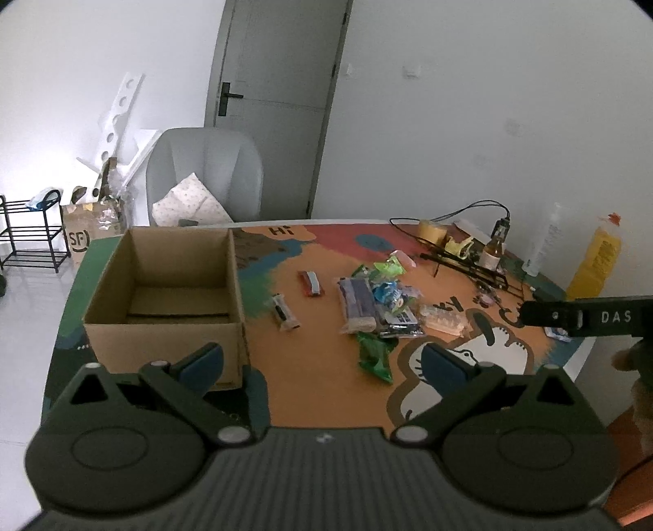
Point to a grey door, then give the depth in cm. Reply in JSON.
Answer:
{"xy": [281, 105], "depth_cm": 185.1}

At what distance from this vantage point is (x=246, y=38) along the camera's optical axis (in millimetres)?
1484

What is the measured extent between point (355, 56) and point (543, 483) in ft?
7.20

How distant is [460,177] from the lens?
43.86 inches

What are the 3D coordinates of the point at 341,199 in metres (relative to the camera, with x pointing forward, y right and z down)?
(1.984, 0.125, -0.496)

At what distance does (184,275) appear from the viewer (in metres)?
0.42

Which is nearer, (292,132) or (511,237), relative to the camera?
(511,237)

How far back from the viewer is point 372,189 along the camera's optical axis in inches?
65.79

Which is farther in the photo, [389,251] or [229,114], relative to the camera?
[229,114]

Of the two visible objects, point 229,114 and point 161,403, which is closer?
point 161,403

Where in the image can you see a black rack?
(28, 237)

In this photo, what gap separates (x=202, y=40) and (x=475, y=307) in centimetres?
203.5

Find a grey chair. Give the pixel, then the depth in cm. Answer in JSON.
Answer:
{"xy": [203, 171], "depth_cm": 111.3}

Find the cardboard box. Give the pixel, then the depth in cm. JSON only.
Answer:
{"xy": [163, 294], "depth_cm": 40.3}

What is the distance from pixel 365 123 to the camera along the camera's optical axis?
1.65m

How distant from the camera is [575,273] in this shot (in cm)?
71.3

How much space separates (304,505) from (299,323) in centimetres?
36.8

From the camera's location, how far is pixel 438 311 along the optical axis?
0.47m

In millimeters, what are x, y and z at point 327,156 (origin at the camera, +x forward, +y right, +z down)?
(2099, 33, -852)

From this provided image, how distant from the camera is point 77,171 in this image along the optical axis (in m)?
1.23

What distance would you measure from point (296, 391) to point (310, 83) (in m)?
2.10
